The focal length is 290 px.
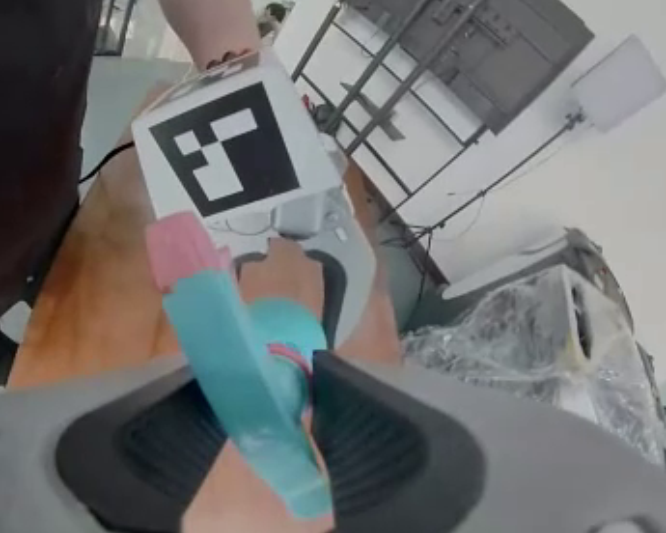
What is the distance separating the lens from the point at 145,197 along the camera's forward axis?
38.9 cm

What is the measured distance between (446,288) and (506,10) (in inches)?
59.50

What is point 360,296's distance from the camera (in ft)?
0.661

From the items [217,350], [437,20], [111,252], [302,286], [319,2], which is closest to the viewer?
[217,350]

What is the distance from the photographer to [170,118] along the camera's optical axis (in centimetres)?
8.8

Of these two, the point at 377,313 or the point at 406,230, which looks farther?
the point at 406,230

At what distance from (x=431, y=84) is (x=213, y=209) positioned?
1.683 metres

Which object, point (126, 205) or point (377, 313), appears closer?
point (126, 205)

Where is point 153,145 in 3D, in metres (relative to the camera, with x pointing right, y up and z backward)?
(-0.070, 0.046, -0.093)

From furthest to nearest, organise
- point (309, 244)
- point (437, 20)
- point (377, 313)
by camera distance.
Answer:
point (437, 20) > point (377, 313) > point (309, 244)

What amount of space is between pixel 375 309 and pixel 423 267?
148.5 cm

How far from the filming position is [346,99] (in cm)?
144.9

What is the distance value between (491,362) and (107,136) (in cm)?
179.7

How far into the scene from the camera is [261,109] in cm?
9.3

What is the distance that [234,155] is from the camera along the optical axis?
0.103 metres

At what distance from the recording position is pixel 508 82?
3.729 ft

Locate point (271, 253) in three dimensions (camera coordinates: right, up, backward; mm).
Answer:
(-106, 20, -498)

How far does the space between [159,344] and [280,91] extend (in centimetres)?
34.6

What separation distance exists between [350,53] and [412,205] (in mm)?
1038

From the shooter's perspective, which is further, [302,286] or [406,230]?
[406,230]

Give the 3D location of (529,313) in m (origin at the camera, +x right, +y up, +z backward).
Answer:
(0.433, -0.116, -0.618)

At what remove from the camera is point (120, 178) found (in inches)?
14.66

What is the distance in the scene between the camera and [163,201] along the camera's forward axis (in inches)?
4.41
